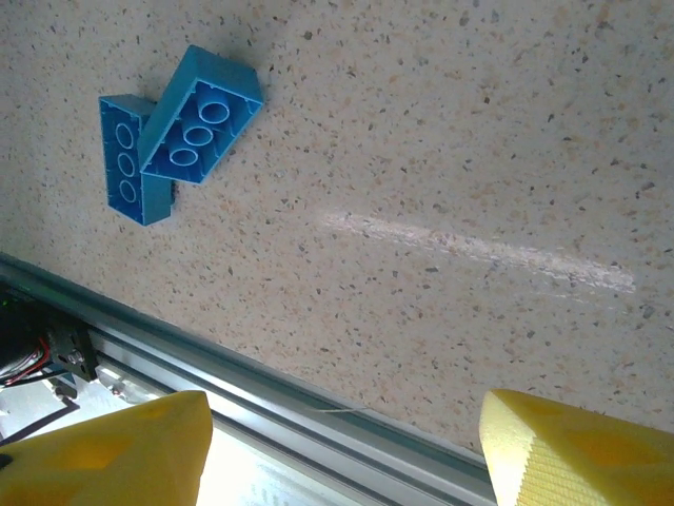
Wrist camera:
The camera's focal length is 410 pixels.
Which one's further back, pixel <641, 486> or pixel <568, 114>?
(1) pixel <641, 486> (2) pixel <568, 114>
(2) pixel <568, 114>
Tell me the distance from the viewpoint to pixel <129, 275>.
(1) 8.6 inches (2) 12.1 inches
(2) 12.1 inches
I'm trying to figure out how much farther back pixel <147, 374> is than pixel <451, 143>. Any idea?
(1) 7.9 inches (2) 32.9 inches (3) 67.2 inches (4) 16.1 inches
(1) 7.9 inches
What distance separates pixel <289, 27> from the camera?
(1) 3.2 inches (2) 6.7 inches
(2) 6.7 inches
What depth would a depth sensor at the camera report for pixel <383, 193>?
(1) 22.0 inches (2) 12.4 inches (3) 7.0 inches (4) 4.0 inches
(3) 7.0 inches
